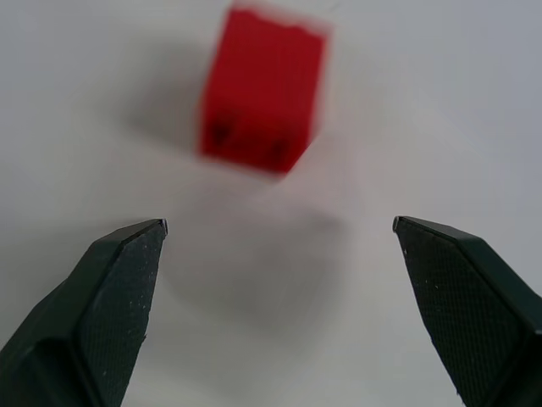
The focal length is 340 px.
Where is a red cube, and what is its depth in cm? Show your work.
Location: (263, 90)
Endpoints: (208, 74), (318, 106)
Size in pixels = √((318 − 208)² + (106 − 74)²) = 115 px
Physical size ≈ 3.4 cm
Depth = focal length × physical size ÷ size in pixels = 340 × 3.4 ÷ 115 = 10.1 cm
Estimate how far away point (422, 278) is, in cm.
8.6
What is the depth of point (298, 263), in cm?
11.9
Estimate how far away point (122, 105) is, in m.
0.12
